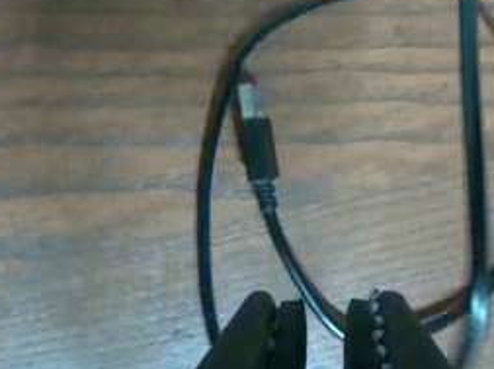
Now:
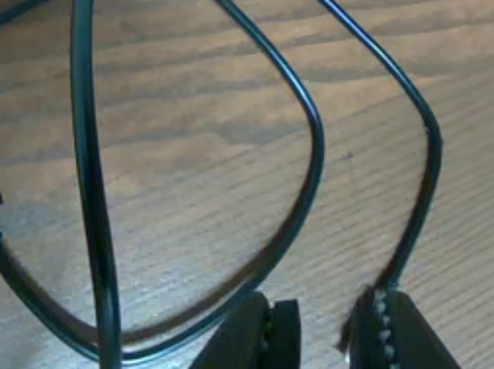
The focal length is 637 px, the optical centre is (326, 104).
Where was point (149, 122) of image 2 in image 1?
[408, 124]
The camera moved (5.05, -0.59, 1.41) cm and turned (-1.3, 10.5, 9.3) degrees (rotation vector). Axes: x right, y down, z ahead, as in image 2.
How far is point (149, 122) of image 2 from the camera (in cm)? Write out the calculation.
Same point in image 1: (408, 124)
Lens distortion: small
Without the rotation = (408, 124) rotated by (1.3, -10.5, -9.3) degrees = (292, 105)
Parallax in x = 292 - 149 = 143 px
Pixels from centre = 292 - 326 = -34 px
Depth = (focal length * move right - pixels from centre * move ahead) / parallax = (637 * 5.05 - (-34) * 1.41) / 143 = (3216.85 - (-47.94)) / 143 = 3264.79 / 143 = 22.8 cm
